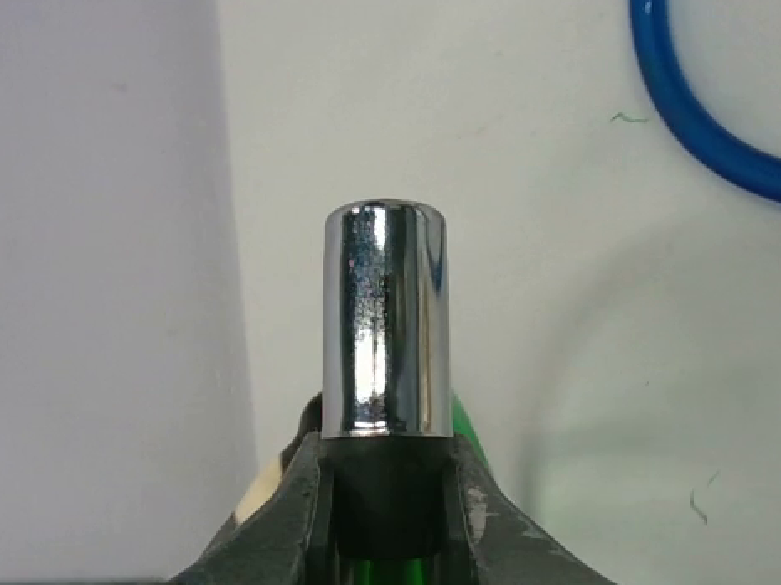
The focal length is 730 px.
For the cylinder, the width is 2.0 centimeters.
Tip to tip, the cylinder measures about 3.9 centimeters.
